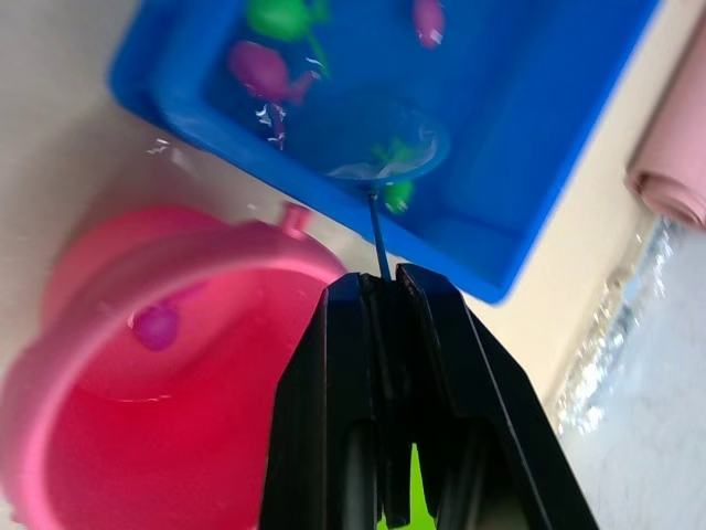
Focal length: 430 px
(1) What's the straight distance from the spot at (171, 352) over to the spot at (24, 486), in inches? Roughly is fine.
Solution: 3
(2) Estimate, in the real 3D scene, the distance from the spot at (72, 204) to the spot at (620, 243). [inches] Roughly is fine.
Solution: 19
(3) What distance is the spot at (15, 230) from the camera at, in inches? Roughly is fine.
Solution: 6
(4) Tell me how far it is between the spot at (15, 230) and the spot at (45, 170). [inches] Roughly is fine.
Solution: 1
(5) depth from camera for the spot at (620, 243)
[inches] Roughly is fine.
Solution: 17
